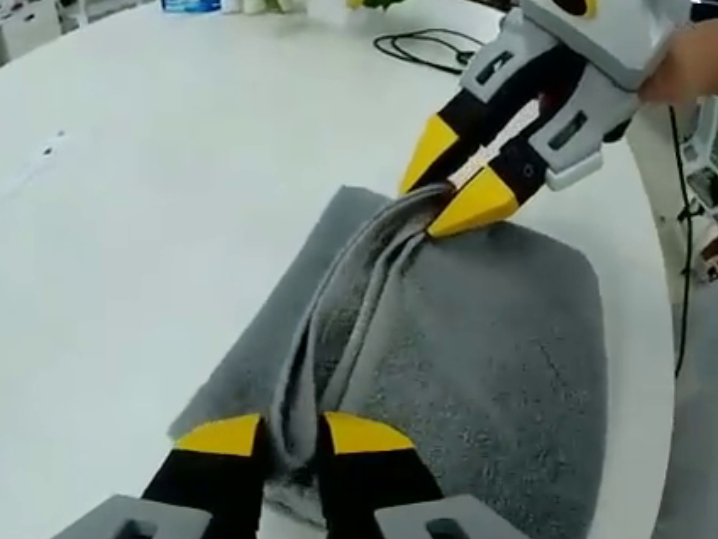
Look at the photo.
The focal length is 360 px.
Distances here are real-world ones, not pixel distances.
<question>Give an estimate of the distance between the point at (x=110, y=422) and the point at (x=239, y=258).</question>
<answer>~11.9 centimeters</answer>
<question>Give an estimate of the distance between the point at (x=297, y=138) and the point at (x=168, y=490).</question>
<answer>~28.1 centimeters</answer>
<question>Give an estimate of the distance between the point at (x=202, y=338) and the point at (x=138, y=529).</question>
<answer>~12.9 centimeters</answer>
<question>I'd like the distance from the camera to the point at (x=297, y=138).</question>
<answer>~29.0 centimeters</answer>
<question>please estimate depth for the point at (x=202, y=338)</question>
<answer>~16.9 centimeters</answer>
<question>Quick sanity check: the point at (x=110, y=422) more than 20 centimeters out from the camera?</question>
<answer>no</answer>
<question>I want to know how far the point at (x=4, y=205) is from the camera.</question>
<answer>~19.1 centimeters</answer>
